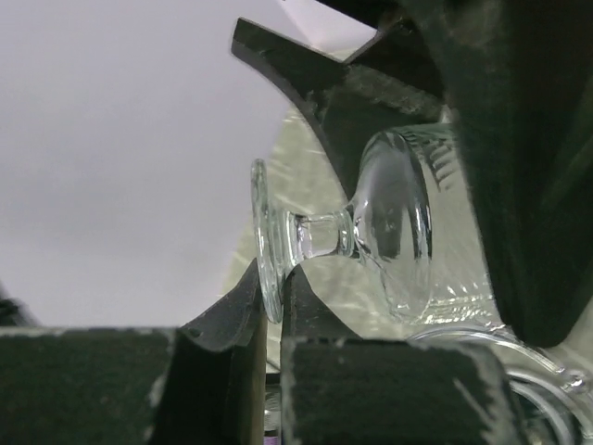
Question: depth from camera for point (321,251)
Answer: 122 millimeters

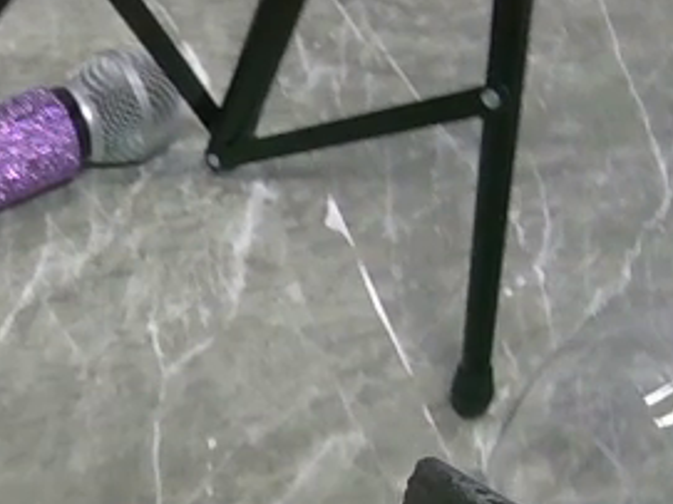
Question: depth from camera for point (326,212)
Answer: 484 millimeters

